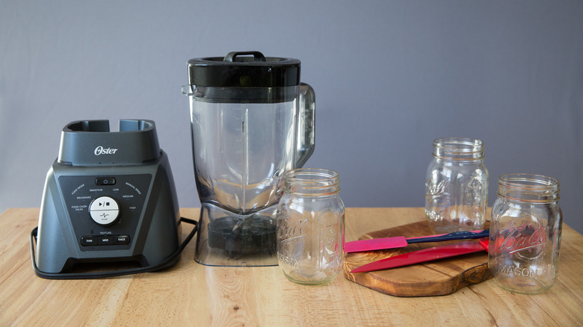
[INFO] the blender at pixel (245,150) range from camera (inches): 40.3
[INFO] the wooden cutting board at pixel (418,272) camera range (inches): 37.7
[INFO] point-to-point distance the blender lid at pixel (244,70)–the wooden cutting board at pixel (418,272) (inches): 12.6
